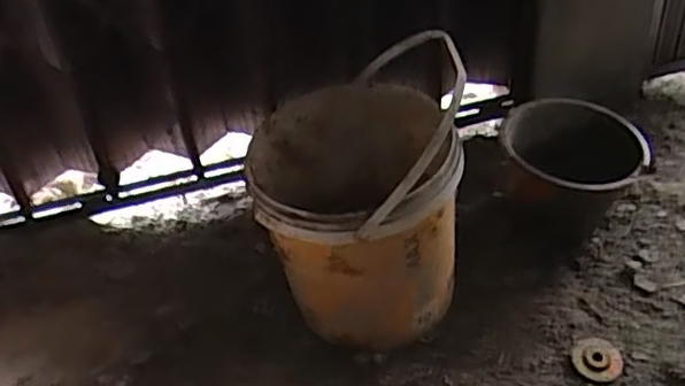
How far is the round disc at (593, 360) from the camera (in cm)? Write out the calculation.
Edge pixels: (570, 360), (623, 361)
True span ≈ 8.1 cm
Span in the image = √((623 − 570)² + (361 − 360)²) = 53 px
Focal length ≈ 710 px
Depth = focal length × true span ÷ span in the image = 710 × 8.1 ÷ 53 = 108.5 cm
